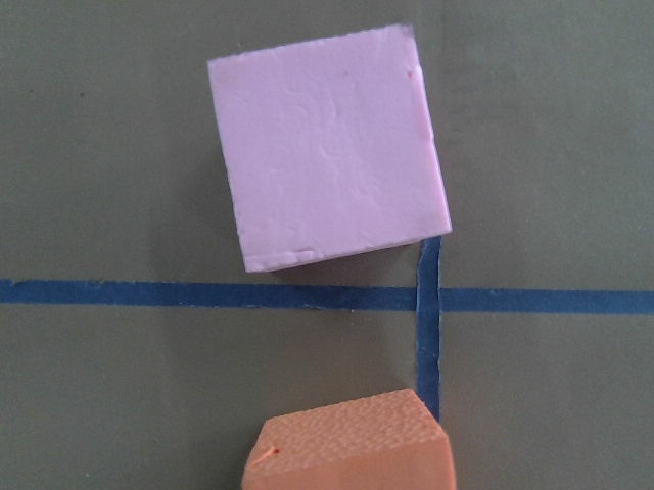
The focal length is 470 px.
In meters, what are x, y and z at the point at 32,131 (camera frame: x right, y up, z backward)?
(-0.121, 0.048, -0.194)

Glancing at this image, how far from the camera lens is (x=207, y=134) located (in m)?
0.195

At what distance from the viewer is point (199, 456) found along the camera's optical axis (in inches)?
7.46

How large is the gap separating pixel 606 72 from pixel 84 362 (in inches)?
9.71

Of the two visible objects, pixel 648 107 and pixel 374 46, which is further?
pixel 648 107

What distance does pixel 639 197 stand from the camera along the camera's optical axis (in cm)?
19.7

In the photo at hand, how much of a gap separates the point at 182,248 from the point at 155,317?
3.0 centimetres

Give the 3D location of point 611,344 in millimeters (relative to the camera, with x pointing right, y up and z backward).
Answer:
(116, -40, -194)

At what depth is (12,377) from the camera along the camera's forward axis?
0.190 meters

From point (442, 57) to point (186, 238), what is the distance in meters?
0.130

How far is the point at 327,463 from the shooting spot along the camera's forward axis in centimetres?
13.0

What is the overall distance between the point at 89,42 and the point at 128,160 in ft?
0.172

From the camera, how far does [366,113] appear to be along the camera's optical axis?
136 mm

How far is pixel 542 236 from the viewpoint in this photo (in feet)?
0.641

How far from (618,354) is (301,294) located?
132 mm

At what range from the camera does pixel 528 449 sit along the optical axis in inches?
7.52

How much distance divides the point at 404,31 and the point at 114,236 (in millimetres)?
135

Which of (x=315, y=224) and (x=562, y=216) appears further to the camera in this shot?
(x=562, y=216)

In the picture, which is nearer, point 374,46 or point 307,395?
point 374,46

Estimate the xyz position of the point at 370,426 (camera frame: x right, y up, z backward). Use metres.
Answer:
(0.014, -0.058, -0.153)

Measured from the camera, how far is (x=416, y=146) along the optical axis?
0.446 feet
